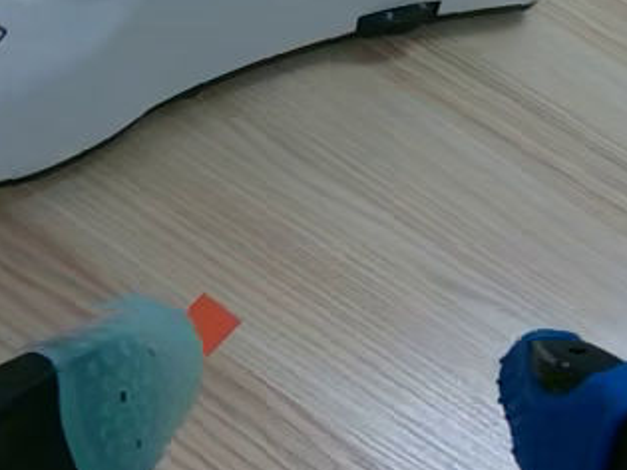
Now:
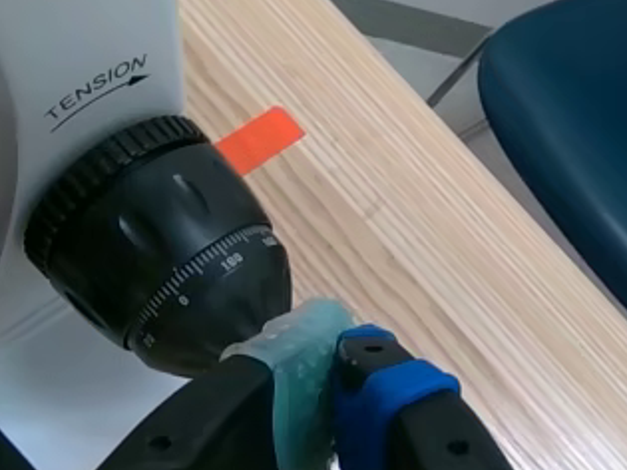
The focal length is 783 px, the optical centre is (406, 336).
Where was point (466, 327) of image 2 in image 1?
out of view
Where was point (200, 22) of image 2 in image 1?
out of view
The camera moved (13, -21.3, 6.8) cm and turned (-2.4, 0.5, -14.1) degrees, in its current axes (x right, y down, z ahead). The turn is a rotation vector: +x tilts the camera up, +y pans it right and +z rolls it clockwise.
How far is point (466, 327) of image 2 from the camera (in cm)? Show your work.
Match in image 1: out of view, so can't triangulate
Depth ≈ 36.3 cm
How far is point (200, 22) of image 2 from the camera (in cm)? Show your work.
Match in image 1: out of view, so can't triangulate
Depth ≈ 36.8 cm
